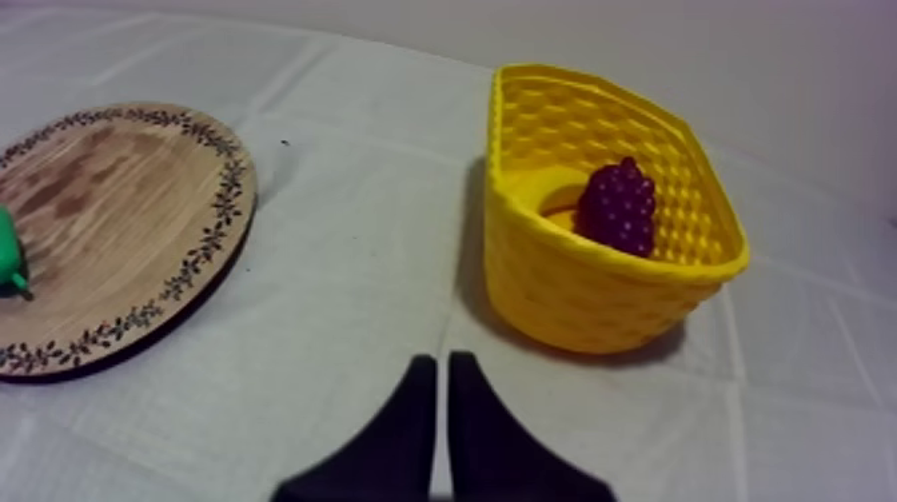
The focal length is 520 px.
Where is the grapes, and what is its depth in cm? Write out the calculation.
Location: (617, 207)
Edges: (579, 197), (654, 210)
Size in pixels = √((654 - 579)² + (210 - 197)²) = 76 px
Actual size ≈ 6.0 cm
Depth = focal length · actual size / size in pixels = 520 · 6.0 / 76 = 41.1 cm
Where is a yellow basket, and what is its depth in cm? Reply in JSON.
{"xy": [574, 287], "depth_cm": 28.5}
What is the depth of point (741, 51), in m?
0.55
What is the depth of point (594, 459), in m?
0.28
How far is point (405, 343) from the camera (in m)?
0.32
